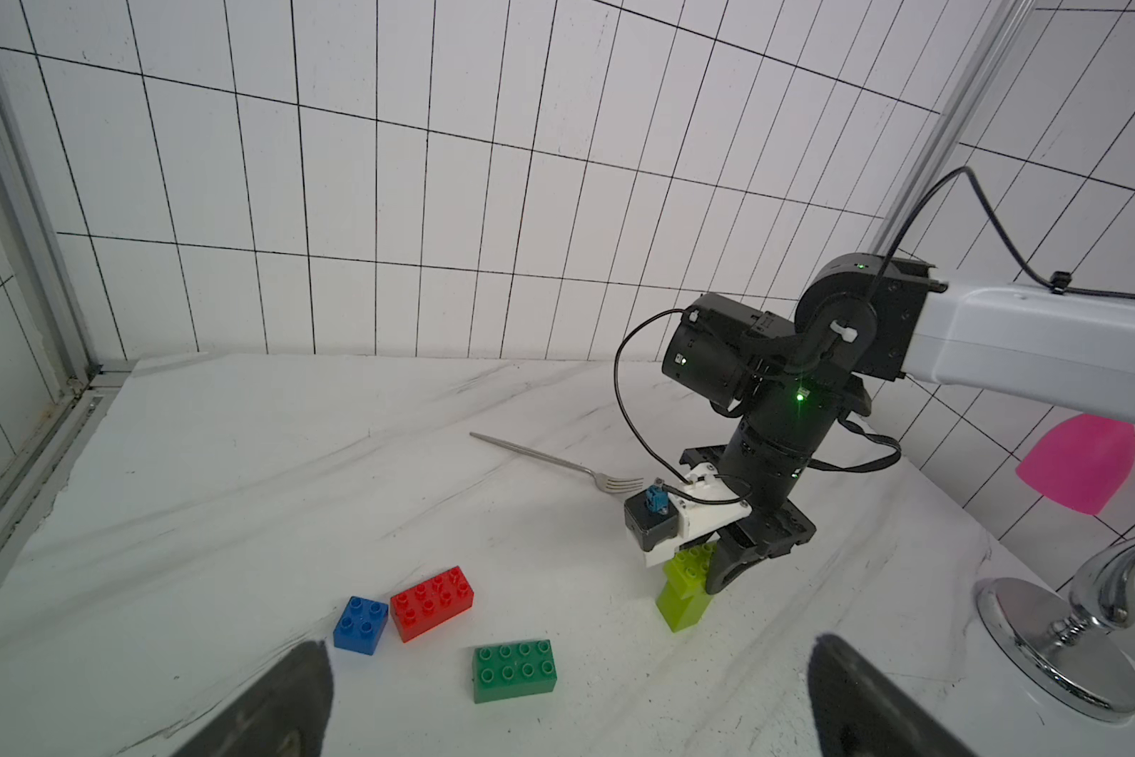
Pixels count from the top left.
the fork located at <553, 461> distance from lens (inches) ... 23
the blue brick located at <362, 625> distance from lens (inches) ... 14
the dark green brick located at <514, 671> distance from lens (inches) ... 14
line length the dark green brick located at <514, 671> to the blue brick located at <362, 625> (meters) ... 0.12
